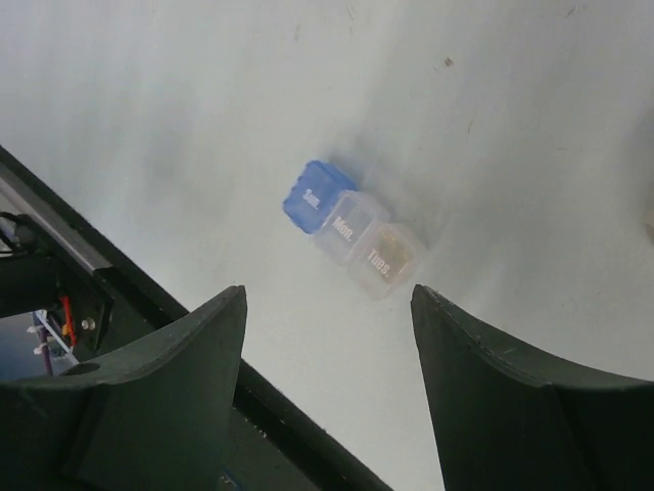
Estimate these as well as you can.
- the blue cap lateral position vs fingertips: left: 0.9 cm
- axial distance tip to the blue cap: 9.3 cm
